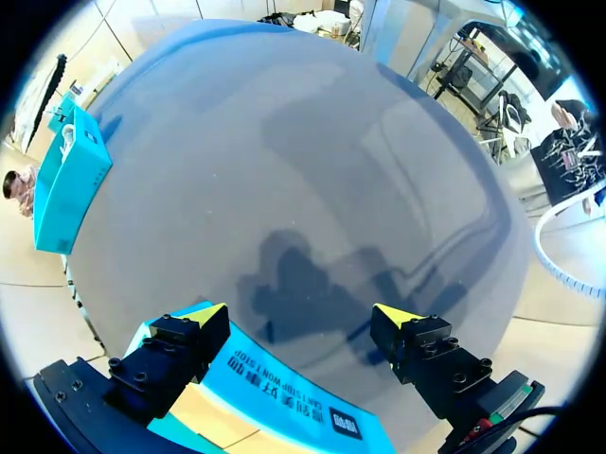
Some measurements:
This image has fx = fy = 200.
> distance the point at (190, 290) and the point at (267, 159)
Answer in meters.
0.236
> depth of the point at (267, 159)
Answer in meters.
0.296
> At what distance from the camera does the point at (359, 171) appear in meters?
0.295
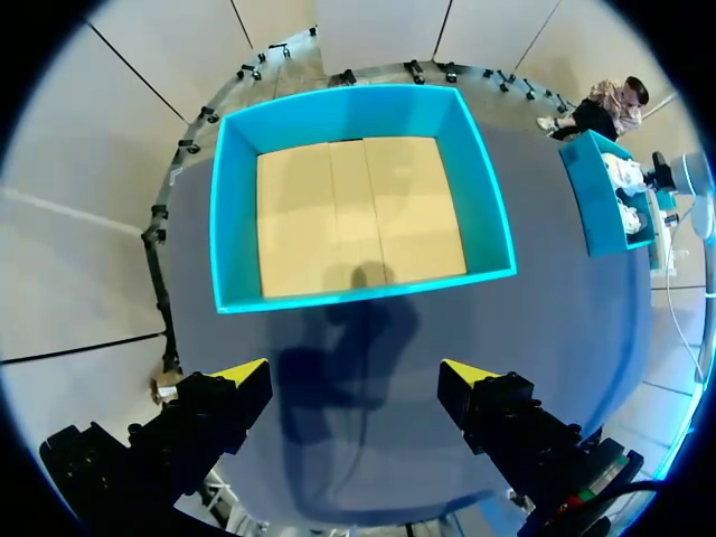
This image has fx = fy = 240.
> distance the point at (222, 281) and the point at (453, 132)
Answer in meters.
0.415
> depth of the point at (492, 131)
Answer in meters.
0.408
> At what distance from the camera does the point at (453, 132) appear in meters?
0.320
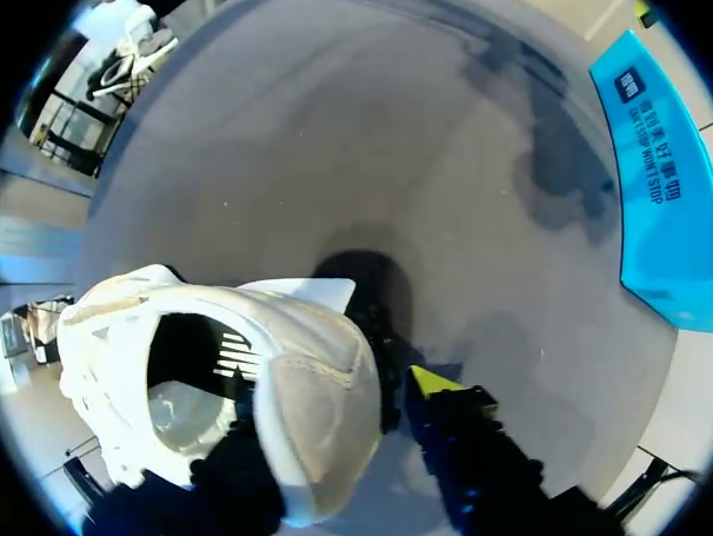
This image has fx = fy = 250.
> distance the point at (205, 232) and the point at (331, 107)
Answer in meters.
0.135
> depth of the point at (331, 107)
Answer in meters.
0.162
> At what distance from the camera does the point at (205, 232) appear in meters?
0.162
